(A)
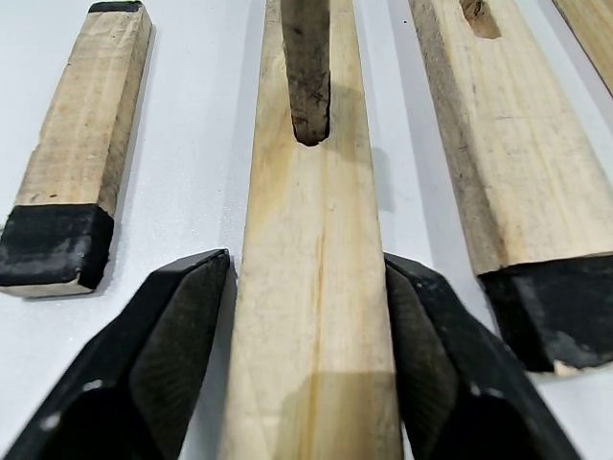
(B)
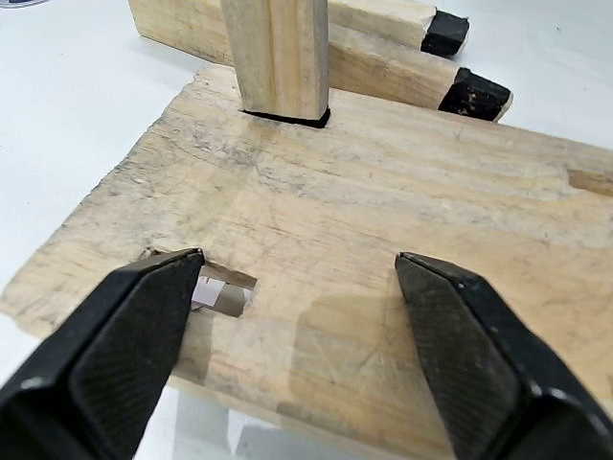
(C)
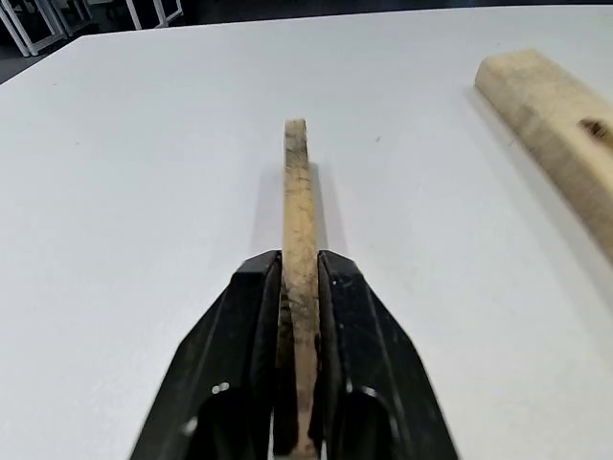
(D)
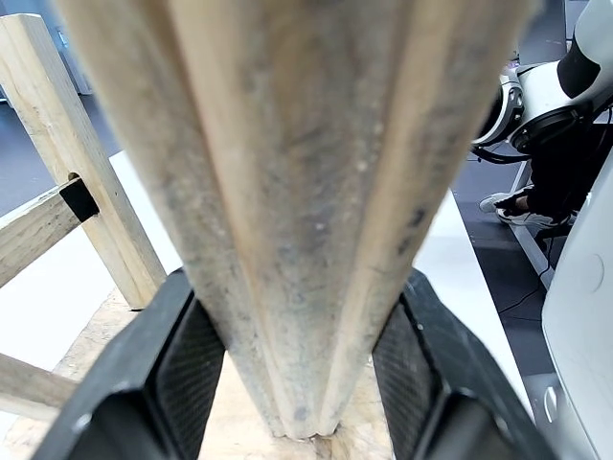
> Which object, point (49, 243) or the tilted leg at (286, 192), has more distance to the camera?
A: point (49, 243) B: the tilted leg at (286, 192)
A
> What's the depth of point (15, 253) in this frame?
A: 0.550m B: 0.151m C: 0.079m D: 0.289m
B
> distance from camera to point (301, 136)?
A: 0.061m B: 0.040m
B
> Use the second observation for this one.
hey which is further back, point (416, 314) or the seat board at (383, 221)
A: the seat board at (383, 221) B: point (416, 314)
A
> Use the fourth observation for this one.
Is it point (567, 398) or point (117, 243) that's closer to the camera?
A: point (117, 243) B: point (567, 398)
B
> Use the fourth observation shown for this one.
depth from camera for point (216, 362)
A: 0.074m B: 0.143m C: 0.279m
A
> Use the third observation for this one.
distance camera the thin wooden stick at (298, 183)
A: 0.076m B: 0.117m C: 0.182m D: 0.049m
B
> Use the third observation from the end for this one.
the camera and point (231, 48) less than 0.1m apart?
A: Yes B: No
B
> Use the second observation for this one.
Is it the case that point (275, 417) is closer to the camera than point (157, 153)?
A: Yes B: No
A
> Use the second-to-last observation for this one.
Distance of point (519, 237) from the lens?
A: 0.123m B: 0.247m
A
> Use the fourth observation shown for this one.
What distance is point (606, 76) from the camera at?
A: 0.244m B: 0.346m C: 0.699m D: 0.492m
A
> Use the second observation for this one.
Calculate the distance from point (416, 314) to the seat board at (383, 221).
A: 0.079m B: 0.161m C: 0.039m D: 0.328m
C
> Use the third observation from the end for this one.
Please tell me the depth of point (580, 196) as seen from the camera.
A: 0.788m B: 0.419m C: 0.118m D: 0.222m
C
